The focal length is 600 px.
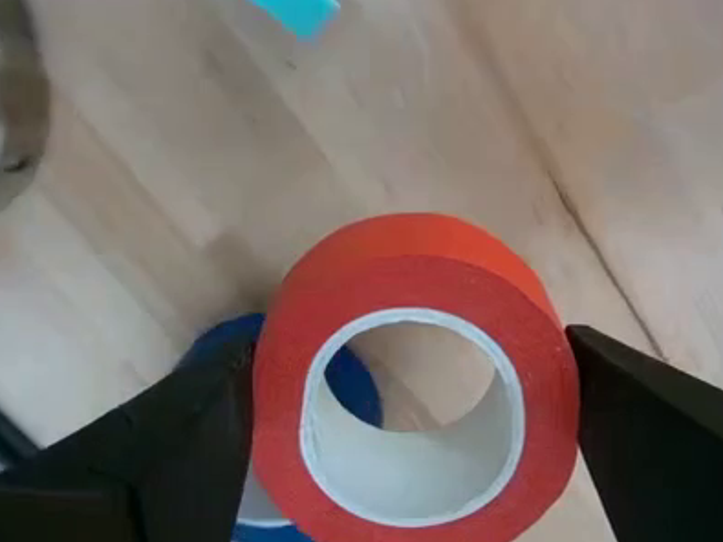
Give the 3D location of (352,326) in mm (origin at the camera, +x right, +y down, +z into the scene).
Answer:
(-1, 9, 97)

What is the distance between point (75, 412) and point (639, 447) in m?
0.172

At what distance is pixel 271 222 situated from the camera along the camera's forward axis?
0.151 metres

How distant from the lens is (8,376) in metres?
0.189

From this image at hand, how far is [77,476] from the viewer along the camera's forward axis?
59mm

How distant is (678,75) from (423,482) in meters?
0.097

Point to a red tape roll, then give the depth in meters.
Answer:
[414,389], 0.166 meters

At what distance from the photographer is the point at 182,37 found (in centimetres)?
13.5

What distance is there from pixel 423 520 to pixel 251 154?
0.295ft

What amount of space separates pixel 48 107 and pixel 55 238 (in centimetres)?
3.7

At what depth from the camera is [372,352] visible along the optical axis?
0.163 meters

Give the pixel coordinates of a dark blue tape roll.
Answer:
(264, 504)

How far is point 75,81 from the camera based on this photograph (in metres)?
0.143

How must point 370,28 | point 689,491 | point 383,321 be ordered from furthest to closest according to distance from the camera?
point 370,28 > point 383,321 > point 689,491

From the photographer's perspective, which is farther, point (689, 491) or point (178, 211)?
point (178, 211)

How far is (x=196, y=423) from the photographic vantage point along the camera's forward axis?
0.074m

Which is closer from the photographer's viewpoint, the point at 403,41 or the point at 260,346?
the point at 260,346

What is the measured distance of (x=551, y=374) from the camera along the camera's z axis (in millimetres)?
97

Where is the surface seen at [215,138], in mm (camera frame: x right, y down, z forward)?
(-35, -32, 144)
